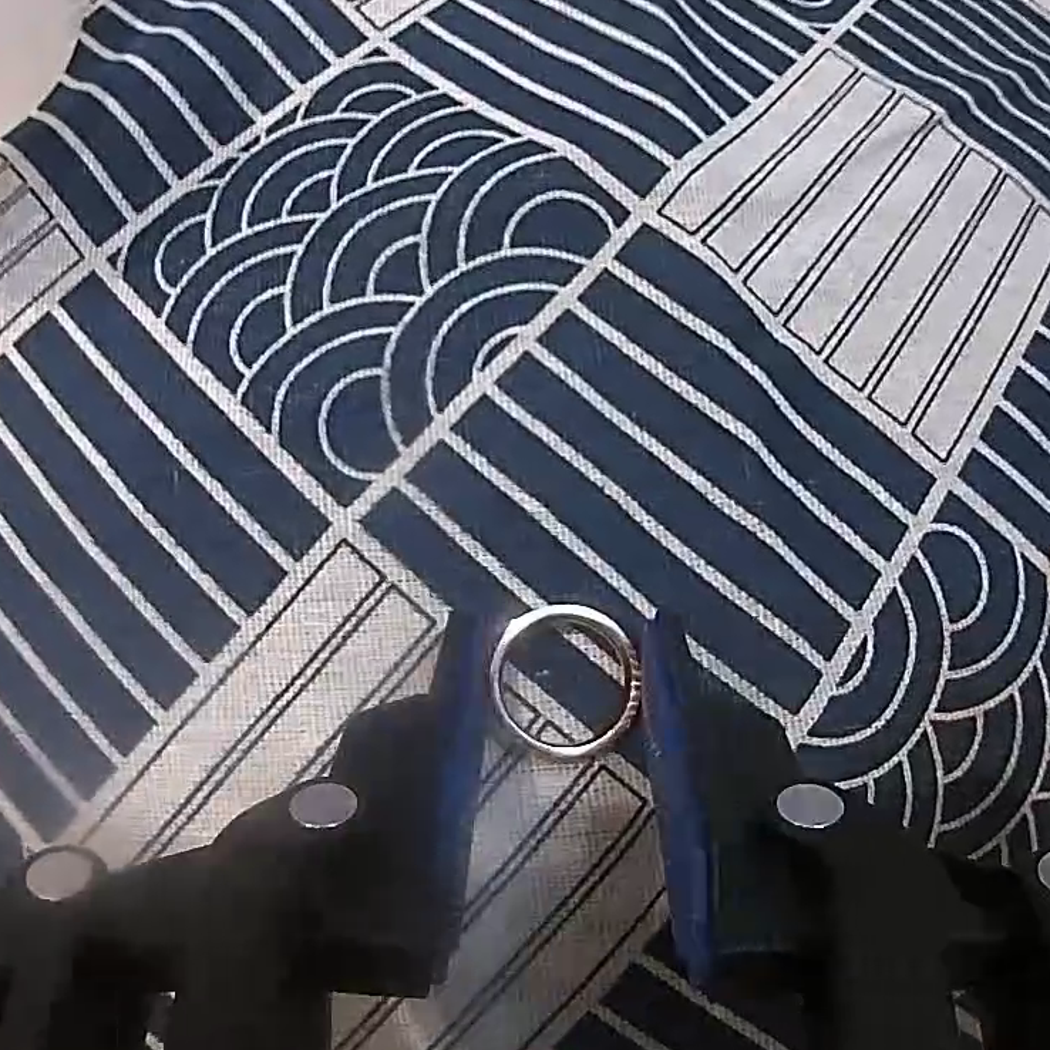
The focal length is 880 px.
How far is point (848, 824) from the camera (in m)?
0.074
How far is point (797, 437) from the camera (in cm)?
14.4
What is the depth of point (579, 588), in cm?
13.2
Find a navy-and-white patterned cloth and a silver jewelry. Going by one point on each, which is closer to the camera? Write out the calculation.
Navy-and-white patterned cloth: pixel (689, 103), depth ≈ 17.0 cm
Silver jewelry: pixel (602, 629), depth ≈ 12.9 cm
Comparison: 12.9 < 17.0
Closer to the camera: silver jewelry
